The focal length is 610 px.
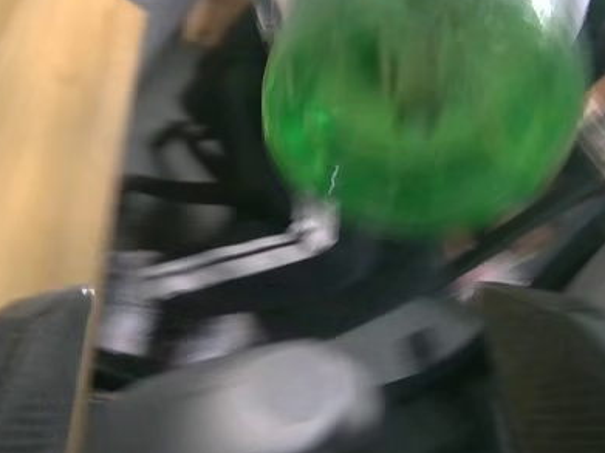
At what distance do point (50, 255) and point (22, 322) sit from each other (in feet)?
0.886

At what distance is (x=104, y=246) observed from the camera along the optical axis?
0.357m

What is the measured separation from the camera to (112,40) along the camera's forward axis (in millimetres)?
519

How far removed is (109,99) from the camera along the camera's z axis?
45.9 centimetres

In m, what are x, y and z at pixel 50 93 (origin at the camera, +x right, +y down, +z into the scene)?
(-0.179, -0.094, 0.420)

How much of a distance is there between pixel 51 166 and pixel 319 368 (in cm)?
22.1

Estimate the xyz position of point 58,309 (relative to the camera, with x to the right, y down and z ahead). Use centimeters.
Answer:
(-3.4, 1.2, 8.2)

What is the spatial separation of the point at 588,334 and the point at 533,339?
1.1cm

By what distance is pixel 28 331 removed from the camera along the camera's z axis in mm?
73

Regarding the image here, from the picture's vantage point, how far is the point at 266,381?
1.383ft

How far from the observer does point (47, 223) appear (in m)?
0.339

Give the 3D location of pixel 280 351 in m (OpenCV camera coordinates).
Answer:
(-0.017, 0.090, 0.440)

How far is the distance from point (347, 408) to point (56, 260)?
206mm

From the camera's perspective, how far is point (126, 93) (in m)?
0.480

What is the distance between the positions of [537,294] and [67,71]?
433mm

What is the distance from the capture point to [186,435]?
41.9cm

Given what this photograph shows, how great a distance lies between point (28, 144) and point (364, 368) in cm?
26.9

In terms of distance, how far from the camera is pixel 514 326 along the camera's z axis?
0.310ft
